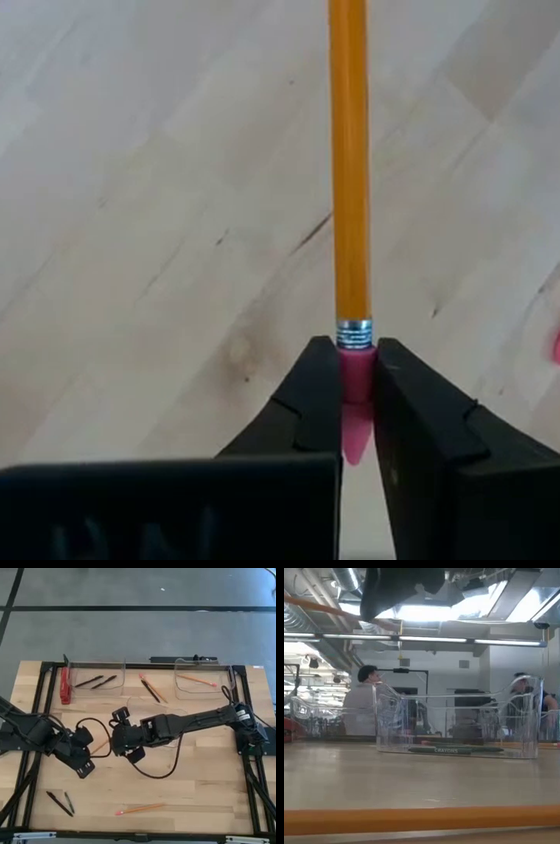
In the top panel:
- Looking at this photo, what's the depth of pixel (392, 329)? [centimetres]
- 29.4 centimetres
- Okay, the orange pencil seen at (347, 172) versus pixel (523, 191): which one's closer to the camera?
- the orange pencil seen at (347, 172)
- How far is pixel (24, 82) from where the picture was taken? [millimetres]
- 257 millimetres
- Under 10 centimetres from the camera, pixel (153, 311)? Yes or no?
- no
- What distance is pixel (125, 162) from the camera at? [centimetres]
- 26.6 centimetres
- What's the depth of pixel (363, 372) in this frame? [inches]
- 3.9 inches
